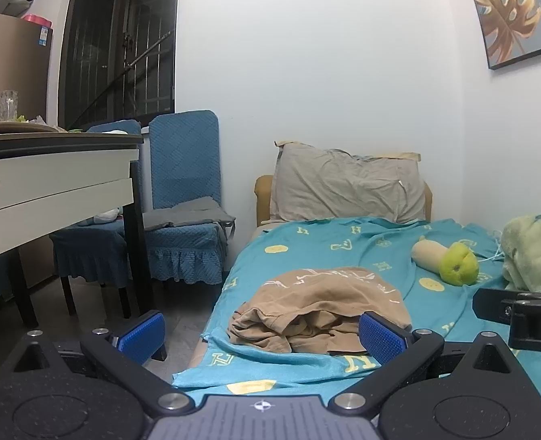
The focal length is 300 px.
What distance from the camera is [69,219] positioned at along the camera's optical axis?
0.541 meters

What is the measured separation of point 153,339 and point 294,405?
86 mm

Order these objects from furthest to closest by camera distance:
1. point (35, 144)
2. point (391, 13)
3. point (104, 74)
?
point (104, 74) → point (391, 13) → point (35, 144)

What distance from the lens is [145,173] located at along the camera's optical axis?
1479mm

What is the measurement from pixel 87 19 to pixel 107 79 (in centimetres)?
60.8

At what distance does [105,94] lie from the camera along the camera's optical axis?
1533 mm

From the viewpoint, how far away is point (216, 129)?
144.3cm

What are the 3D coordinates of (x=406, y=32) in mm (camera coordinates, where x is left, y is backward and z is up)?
(-725, -1256, 1011)

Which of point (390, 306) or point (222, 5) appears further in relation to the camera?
point (222, 5)

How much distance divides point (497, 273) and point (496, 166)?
71.0 centimetres

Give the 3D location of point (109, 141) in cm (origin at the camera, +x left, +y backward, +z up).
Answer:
(39.1, -64.5, 19.8)

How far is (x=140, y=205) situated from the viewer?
84.6 centimetres

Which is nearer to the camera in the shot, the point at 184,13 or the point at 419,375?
the point at 419,375

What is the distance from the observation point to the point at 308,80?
136.0 cm

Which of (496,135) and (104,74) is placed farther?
(104,74)

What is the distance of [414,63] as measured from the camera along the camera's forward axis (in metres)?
1.287

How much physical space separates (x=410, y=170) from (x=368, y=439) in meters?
1.389

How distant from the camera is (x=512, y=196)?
98.5 cm

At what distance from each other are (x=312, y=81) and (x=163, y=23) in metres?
0.977

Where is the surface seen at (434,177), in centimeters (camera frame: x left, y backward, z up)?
(-84.9, -138.6, 23.3)

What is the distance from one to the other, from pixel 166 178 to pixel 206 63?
63.7cm

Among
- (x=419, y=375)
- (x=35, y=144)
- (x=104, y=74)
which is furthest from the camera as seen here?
(x=104, y=74)

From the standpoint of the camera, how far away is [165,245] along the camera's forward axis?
1.115 meters
